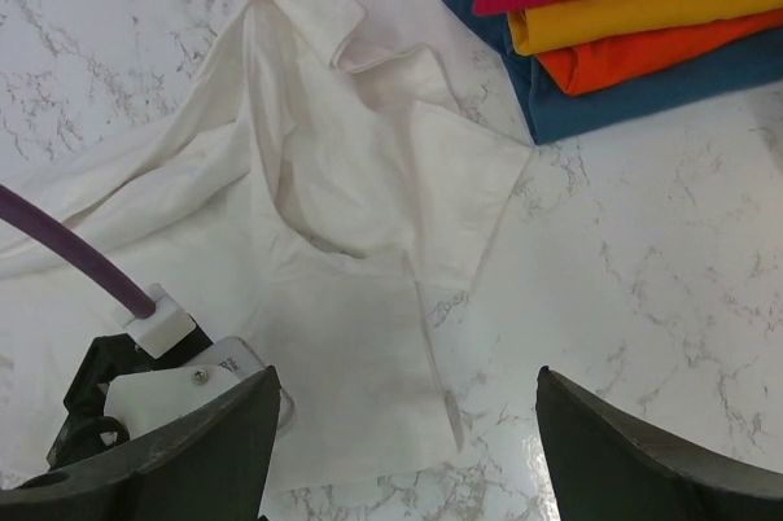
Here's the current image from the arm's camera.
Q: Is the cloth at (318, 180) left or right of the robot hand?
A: left
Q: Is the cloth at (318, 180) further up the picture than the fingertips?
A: yes
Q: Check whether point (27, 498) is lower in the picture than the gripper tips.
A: yes
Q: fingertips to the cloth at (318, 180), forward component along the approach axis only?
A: 24.1 centimetres
